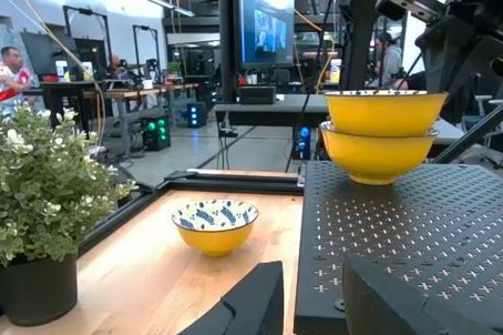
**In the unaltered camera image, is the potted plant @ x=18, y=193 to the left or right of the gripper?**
left

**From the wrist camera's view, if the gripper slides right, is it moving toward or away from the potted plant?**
away from

